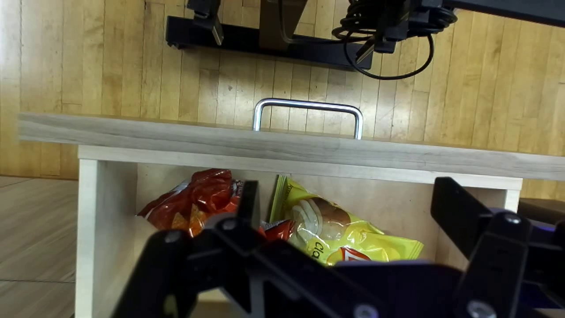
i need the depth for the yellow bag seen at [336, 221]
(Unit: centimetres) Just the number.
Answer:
33.7
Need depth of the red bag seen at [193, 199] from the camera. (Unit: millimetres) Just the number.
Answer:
286
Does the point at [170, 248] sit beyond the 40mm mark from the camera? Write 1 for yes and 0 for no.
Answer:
1
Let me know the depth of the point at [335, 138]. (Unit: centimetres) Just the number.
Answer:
25.2
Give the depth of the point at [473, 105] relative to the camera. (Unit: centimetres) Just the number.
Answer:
110.1
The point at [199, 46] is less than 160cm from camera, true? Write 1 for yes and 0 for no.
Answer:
1
